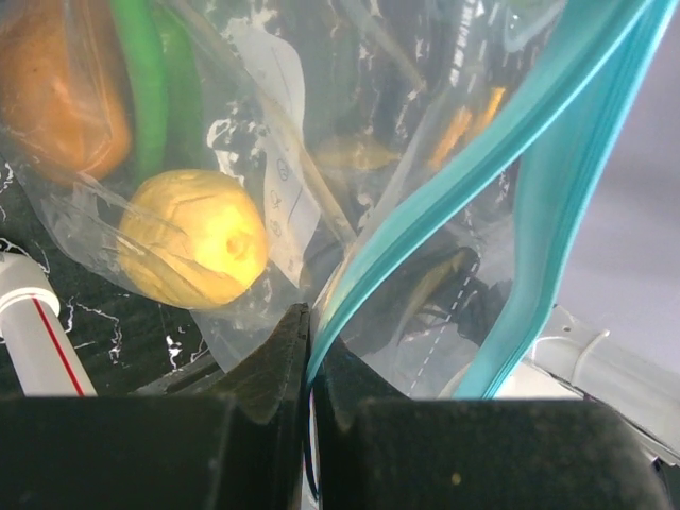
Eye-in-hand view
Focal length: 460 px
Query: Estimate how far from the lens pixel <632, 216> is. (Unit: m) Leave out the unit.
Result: 0.702
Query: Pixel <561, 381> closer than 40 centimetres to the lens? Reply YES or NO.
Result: NO
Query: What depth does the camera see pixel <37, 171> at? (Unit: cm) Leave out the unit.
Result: 24.3
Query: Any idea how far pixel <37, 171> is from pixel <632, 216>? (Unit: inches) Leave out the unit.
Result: 29.8
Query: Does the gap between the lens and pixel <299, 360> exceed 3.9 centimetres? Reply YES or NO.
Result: YES
